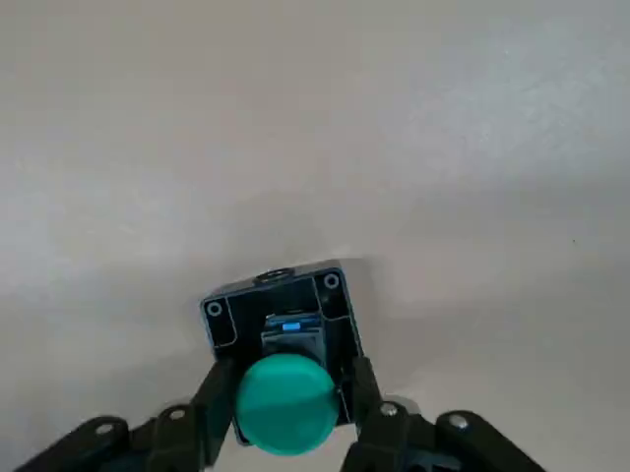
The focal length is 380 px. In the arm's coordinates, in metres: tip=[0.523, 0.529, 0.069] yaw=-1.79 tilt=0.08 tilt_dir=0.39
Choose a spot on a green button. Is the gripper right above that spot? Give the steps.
Green button: at (284, 402)
Spot straight below the gripper: (295, 371)
Gap right in the image ≈ -0.002 m
Gap up in the image ≈ -0.008 m
Image right, in the arm's axes = (cos(yaw), sin(yaw)) = (cos(-1.79), sin(-1.79)) = (-0.217, -0.976)
Image up, in the arm's axes = (-sin(yaw), cos(yaw)) = (0.976, -0.217)
Move = gap right × image right + gap up × image up = -0.002 × (-0.217, -0.976) + (-0.008) × (0.976, -0.217) = (-0.007, 0.004) m
Goal = tip + move = (0.523, 0.529) + (-0.007, 0.004) = (0.516, 0.533) m
Length of the move = √((-0.007)² + 0.004²) = 0.008 m
Lined up (within 0.02 m)? 0.008 < 0.02, so yes
